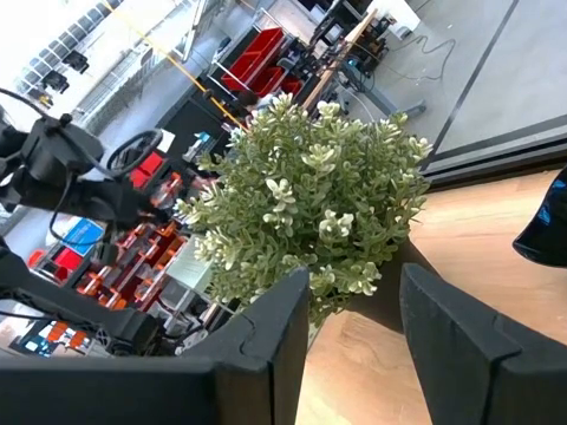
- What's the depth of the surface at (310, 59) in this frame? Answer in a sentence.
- The camera sees the surface at (310, 59) at a depth of 333 cm.
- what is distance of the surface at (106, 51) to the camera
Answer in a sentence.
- The camera sees the surface at (106, 51) at a depth of 360 cm.
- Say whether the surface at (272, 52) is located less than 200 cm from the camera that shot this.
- no
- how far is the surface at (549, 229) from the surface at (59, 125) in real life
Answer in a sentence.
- A straight line from the surface at (59, 125) to the surface at (549, 229) would be 54 cm long.
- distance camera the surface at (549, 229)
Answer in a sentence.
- In this image, the depth of the surface at (549, 229) is roughly 24 cm.
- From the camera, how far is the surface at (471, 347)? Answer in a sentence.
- The depth of the surface at (471, 347) is 6 cm.
